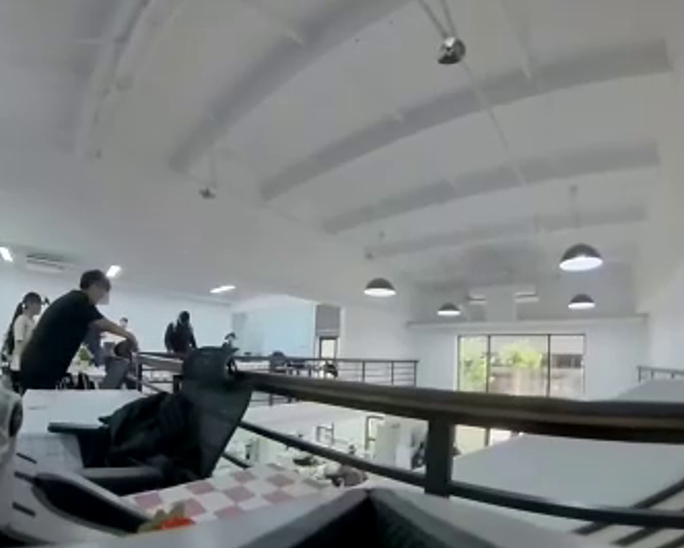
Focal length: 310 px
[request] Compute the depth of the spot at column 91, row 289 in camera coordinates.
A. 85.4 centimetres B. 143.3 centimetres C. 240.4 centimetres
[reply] C.
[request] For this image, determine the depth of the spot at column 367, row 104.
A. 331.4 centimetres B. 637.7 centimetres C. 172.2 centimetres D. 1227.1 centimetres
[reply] A.
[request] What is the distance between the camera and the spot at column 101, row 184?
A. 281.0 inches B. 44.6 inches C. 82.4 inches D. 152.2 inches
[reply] D.
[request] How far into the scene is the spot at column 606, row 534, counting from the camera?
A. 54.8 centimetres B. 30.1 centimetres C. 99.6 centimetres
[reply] C.
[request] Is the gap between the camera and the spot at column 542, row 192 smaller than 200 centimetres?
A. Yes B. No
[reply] B.
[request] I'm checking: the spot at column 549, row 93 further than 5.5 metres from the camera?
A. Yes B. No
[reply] B.
